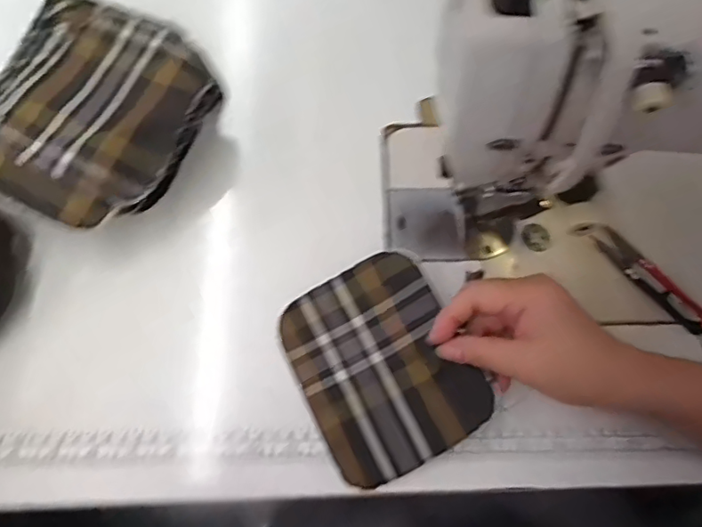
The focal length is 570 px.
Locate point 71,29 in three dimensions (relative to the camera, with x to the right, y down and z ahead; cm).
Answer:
(-21.5, -18.0, 45.6)

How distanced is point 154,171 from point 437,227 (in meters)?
0.219

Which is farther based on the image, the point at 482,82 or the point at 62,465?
the point at 62,465

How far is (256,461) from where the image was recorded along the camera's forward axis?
0.378 m

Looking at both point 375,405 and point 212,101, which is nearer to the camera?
point 375,405

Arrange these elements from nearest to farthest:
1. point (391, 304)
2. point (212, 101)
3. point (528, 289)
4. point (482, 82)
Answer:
1. point (482, 82)
2. point (528, 289)
3. point (391, 304)
4. point (212, 101)

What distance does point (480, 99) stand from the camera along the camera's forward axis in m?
0.266

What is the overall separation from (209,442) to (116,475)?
2.32 inches

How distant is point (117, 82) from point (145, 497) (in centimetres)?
29.5

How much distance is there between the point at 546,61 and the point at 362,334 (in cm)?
22.5

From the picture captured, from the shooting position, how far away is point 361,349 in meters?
0.405

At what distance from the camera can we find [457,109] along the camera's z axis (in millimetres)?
281

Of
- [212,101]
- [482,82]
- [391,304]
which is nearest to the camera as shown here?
[482,82]

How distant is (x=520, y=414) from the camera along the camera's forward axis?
382 mm

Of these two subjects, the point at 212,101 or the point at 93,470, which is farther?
the point at 212,101

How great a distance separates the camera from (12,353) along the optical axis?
41.2 centimetres

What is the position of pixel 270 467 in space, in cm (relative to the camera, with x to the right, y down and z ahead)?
(-5.2, 13.3, 37.6)

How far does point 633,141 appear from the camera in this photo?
294mm

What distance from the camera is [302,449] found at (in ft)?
1.243

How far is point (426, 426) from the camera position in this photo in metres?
0.380

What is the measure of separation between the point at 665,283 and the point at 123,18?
46.3 cm

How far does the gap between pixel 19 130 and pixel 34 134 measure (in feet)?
0.033

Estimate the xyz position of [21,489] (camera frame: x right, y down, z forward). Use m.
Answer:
(-0.205, 0.141, 0.371)
